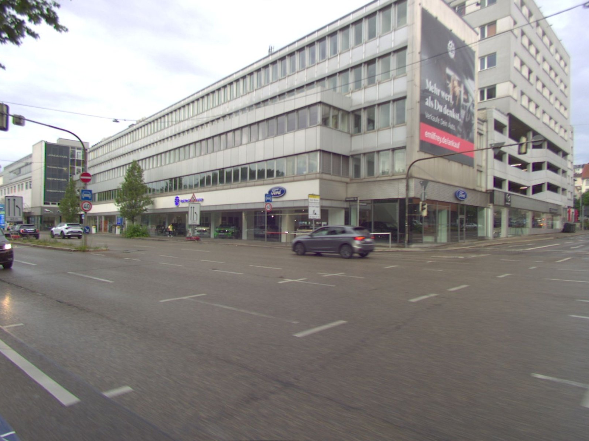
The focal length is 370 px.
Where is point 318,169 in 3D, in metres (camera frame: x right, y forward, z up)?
(1.78, 27.74, 3.69)

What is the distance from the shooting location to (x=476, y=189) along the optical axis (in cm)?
3438

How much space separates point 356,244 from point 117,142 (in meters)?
66.5

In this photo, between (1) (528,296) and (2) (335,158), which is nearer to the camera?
(1) (528,296)

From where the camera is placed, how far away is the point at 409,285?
9056 millimetres

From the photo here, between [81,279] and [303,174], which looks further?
[303,174]

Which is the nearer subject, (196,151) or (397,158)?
(397,158)

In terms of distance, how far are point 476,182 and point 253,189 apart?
2021cm

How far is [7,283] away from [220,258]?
319 inches

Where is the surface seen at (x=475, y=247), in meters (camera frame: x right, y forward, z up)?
(13.32, 28.11, -1.95)

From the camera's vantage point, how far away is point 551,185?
57.6 meters

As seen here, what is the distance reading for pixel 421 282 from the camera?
376 inches

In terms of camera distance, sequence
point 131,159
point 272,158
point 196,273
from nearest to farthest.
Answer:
1. point 196,273
2. point 272,158
3. point 131,159

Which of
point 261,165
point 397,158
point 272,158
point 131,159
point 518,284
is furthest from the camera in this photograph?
point 131,159

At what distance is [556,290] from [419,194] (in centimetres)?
1837

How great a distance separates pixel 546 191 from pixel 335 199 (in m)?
37.0

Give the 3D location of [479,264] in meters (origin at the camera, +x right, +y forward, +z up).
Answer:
(6.81, 14.10, -1.57)

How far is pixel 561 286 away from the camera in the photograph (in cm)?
885

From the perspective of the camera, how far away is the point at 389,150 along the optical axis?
27.7 m

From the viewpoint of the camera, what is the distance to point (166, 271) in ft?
36.5

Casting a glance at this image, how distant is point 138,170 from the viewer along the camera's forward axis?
45857 mm

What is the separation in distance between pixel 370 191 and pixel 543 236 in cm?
2482

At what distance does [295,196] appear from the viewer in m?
29.0
